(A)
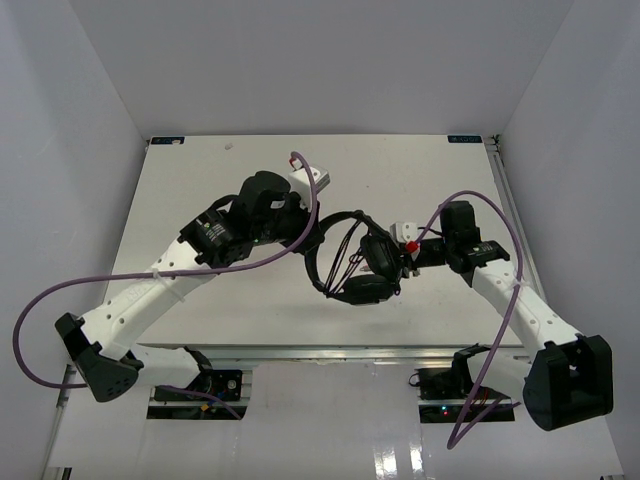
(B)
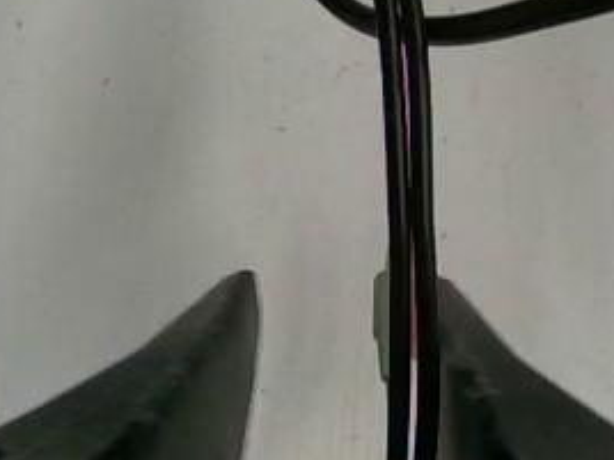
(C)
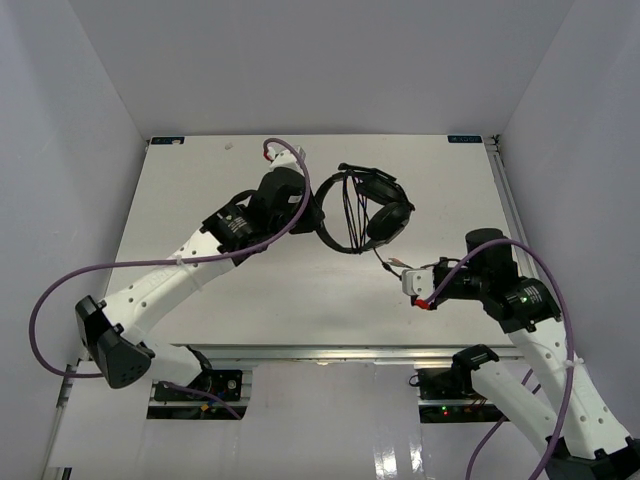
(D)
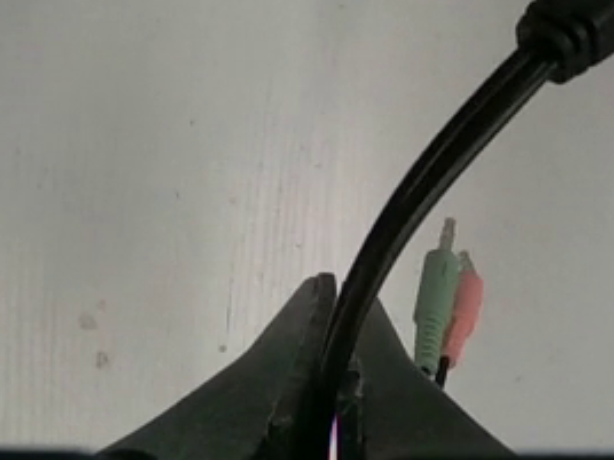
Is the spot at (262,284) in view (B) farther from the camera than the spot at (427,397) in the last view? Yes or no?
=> Yes.
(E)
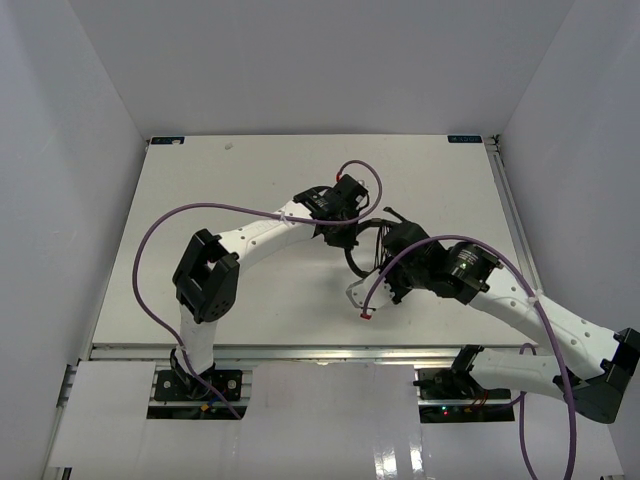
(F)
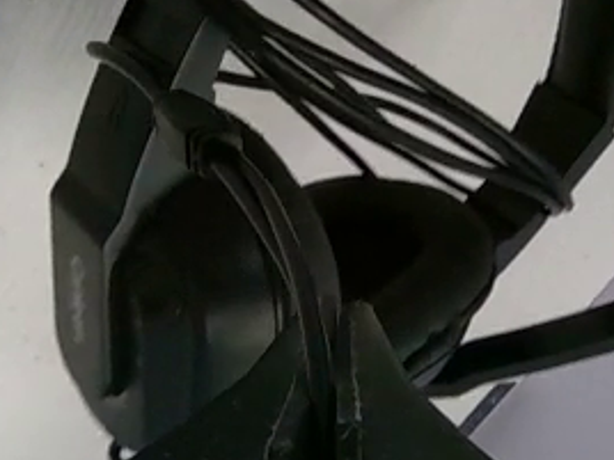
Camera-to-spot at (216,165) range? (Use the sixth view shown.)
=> ~15.4 centimetres.
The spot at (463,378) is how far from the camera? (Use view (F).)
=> ~25.1 centimetres.
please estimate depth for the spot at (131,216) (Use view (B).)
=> ~31.6 centimetres.
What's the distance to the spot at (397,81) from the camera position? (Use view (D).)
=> ~40.0 centimetres.
